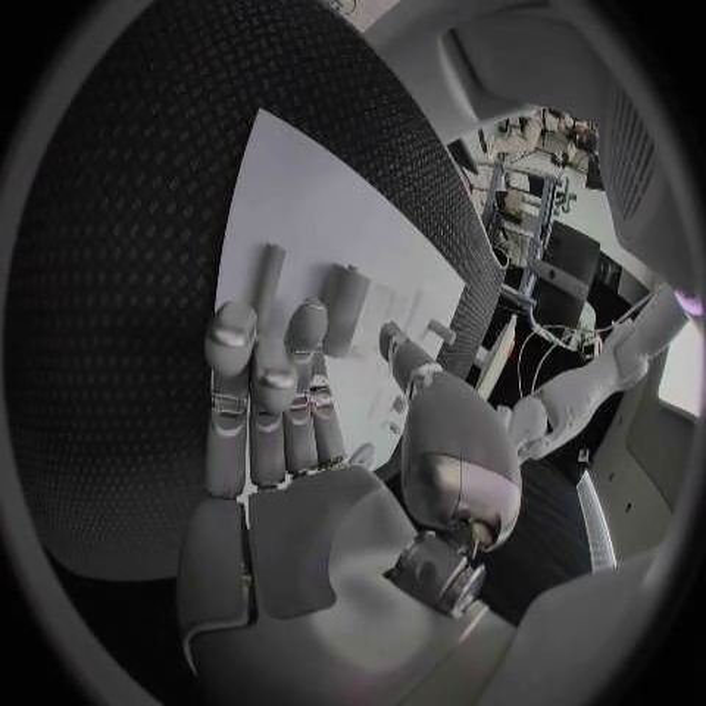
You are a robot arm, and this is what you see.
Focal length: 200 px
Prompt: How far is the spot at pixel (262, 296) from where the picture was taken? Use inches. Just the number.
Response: 4.8

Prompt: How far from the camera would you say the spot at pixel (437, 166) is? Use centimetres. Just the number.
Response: 18.4

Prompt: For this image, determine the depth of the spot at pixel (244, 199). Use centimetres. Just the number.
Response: 10.1

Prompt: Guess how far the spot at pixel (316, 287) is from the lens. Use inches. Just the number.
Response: 6.3

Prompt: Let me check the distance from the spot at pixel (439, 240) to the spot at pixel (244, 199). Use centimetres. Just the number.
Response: 24.3

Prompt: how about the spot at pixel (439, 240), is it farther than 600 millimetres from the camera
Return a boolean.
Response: false

